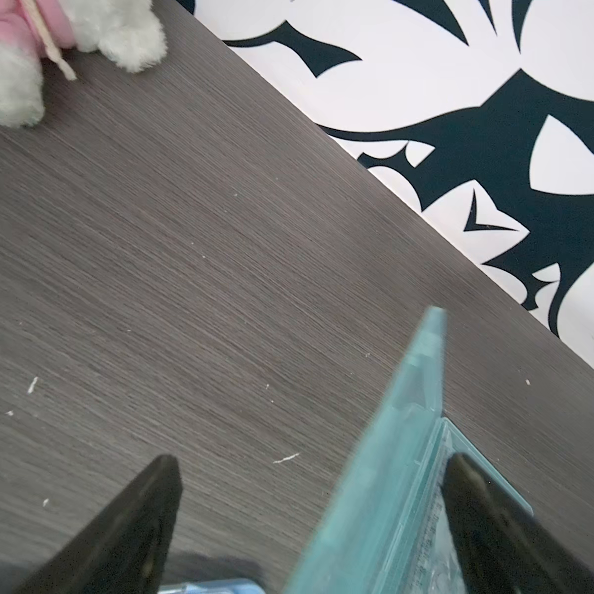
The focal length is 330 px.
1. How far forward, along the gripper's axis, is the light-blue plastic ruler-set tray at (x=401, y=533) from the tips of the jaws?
approx. 111 millimetres
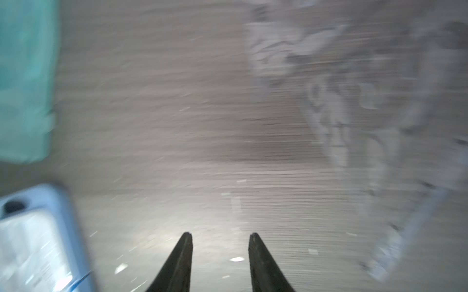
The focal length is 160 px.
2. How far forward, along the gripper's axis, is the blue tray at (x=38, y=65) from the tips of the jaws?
approx. 147 millimetres
